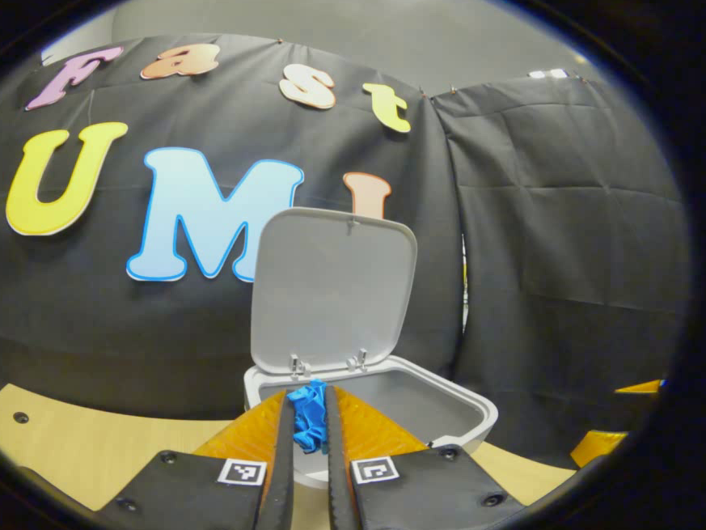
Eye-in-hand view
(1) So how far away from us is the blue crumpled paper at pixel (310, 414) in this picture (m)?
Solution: It's 0.106 metres away.
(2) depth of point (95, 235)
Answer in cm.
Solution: Roughly 32.9 centimetres from the viewpoint.
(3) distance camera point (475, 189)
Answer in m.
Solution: Maybe 0.929 metres.
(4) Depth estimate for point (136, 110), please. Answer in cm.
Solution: Around 35.2 centimetres.
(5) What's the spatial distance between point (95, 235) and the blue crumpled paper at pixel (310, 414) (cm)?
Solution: Straight line: 56.8 centimetres.
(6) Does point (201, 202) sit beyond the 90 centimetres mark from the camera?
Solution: No
